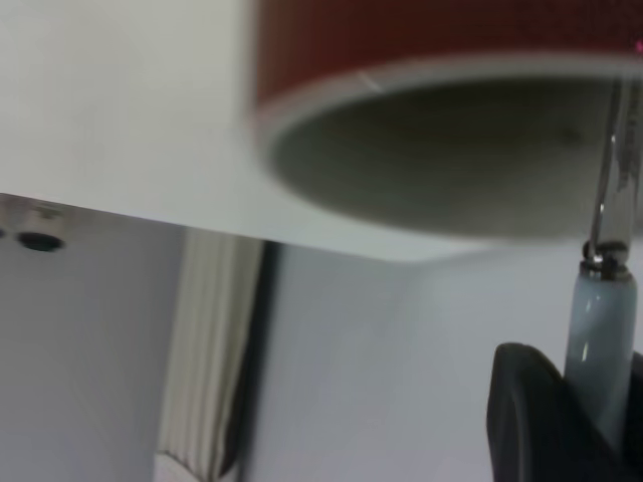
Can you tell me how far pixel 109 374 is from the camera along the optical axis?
139.5 cm

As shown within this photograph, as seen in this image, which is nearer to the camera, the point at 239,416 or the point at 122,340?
the point at 239,416

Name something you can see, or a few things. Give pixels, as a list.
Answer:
- spoon handle (599, 346)

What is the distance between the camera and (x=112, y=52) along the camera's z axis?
0.262 metres

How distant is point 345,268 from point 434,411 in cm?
30.0

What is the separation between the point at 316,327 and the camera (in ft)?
3.004

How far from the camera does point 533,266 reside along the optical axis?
50.7cm

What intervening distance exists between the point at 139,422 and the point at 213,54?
131.1 cm

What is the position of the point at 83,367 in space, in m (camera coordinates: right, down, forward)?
(-0.541, 0.264, 1.375)

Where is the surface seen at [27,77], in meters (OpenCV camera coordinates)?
(-0.141, -0.080, 0.292)

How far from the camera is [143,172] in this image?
1.379 ft

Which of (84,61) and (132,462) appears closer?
(84,61)

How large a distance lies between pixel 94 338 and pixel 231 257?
0.463 m

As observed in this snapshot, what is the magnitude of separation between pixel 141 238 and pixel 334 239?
3.173 ft

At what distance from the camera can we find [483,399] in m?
0.535

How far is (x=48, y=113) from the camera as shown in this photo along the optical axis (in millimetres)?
332

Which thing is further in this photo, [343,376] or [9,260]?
[9,260]

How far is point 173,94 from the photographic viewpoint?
0.295 m
